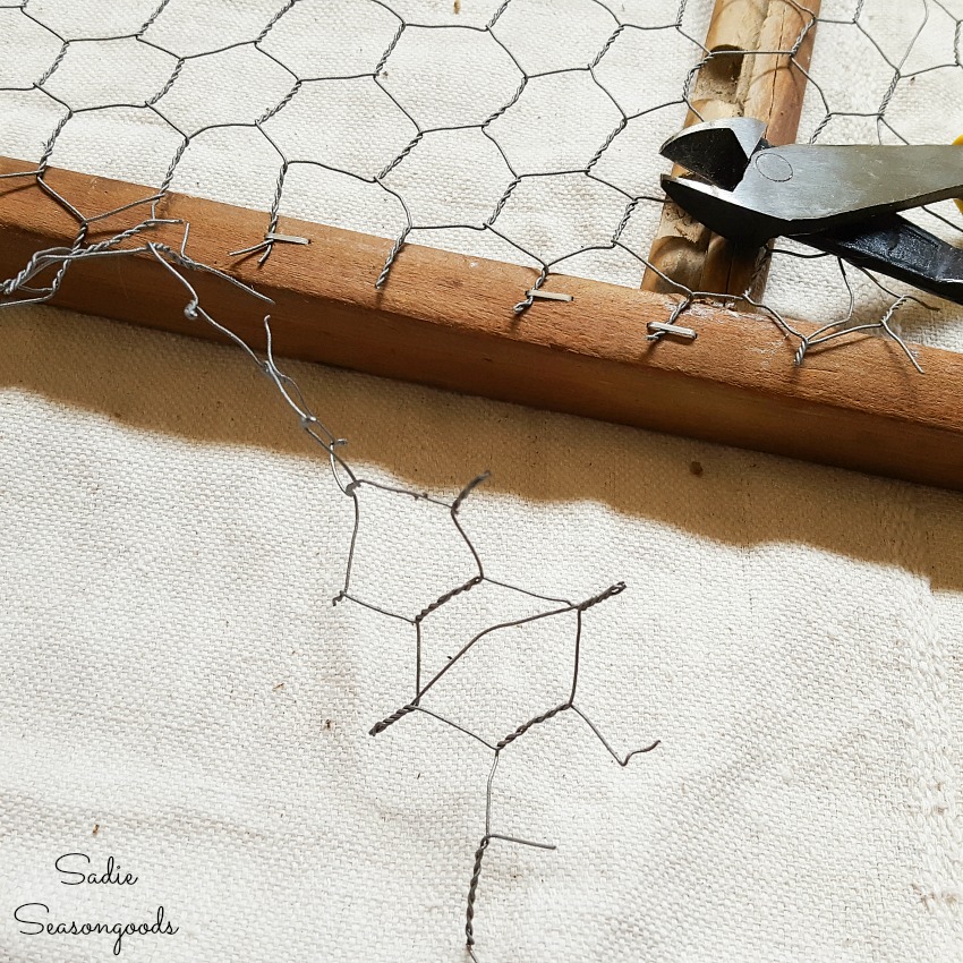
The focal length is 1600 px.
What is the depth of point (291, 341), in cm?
33.0
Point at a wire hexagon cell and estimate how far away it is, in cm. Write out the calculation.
Position in the image: (342, 126)
Opposite edges: (265, 121), (417, 131)
Size in pixels = sqrt((417 - 265)**2 + (131 - 121)**2) = 152 px
Physical size ~ 3.5 cm
Depth = focal length * physical size / size in pixels = 1600 * 3.5 / 152 = 36.8 cm
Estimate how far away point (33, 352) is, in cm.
33.7
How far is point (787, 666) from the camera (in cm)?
31.7
